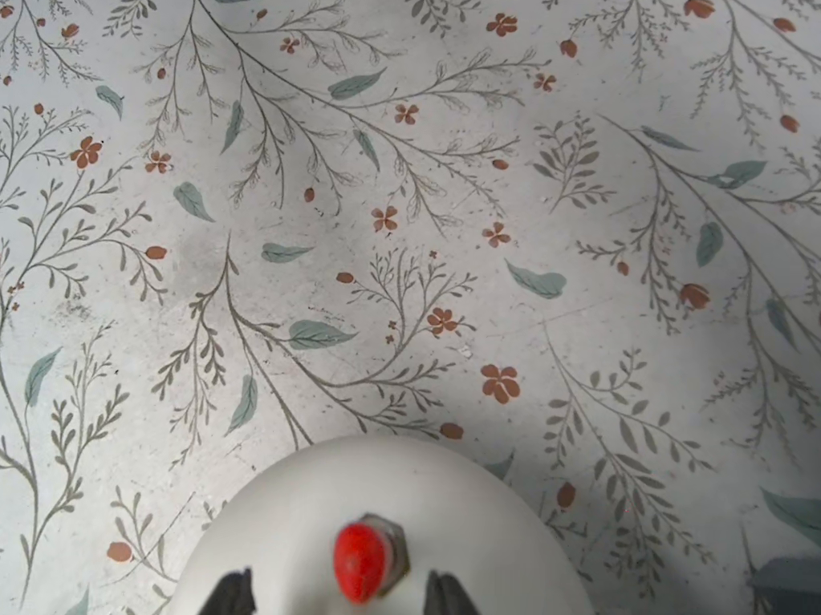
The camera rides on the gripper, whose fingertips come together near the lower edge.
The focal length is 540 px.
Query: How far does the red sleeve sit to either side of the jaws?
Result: right by 2 mm
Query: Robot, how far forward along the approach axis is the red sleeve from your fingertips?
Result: 8 mm
